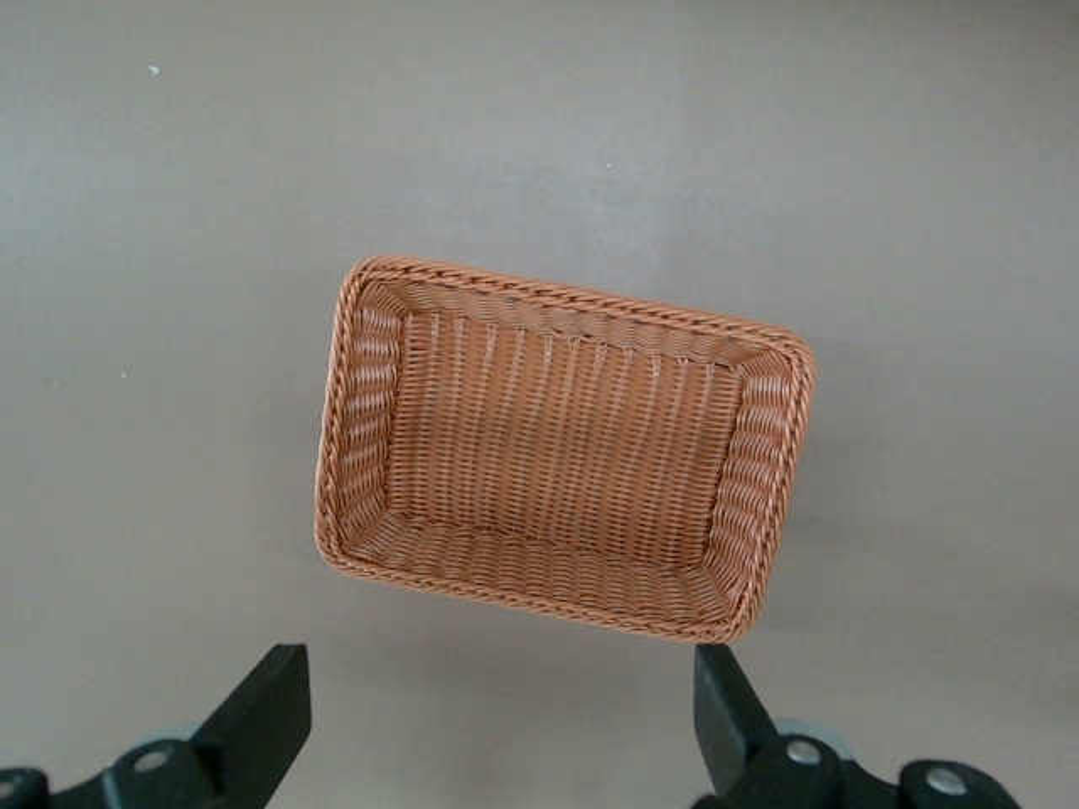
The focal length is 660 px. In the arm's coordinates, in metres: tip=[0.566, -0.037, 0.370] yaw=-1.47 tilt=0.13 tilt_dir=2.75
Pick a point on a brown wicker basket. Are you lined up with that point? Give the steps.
Brown wicker basket: pixel (560, 450)
Spot straight below the gripper: (560, 396)
Offset right in the picture ≈ 0.001 m
Offset up in the picture ≈ -0.044 m
Picture right, in the arm's axes = (cos(yaw), sin(yaw)) = (cos(-1.47), sin(-1.47)) = (0.101, -0.995)
Picture up, in the arm's axes = (-sin(yaw), cos(yaw)) = (0.995, 0.101)
Move = offset right × picture right + offset up × picture up = 0.001 × (0.101, -0.995) + (-0.044) × (0.995, 0.101) = (-0.044, -0.005) m
New position = tip + move = (0.566, -0.037) + (-0.044, -0.005) = (0.522, -0.042) m
Length of the move = √((-0.044)² + (-0.005)²) = 0.044 m
Lined up (within 0.02 m)? 0.044 ≥ 0.02, so no
